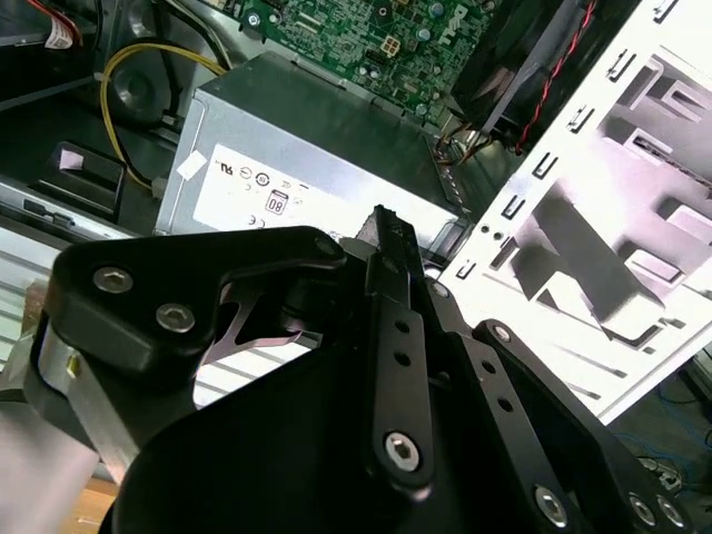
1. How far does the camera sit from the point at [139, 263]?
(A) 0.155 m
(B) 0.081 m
(B)
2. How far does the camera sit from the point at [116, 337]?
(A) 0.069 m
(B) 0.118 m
(A)
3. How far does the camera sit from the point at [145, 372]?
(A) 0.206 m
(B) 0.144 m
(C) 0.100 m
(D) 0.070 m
(D)
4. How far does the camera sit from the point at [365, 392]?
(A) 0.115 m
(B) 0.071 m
(B)
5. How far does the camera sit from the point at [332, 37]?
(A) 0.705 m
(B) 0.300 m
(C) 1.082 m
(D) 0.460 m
(B)
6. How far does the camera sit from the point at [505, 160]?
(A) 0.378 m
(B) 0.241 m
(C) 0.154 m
(B)
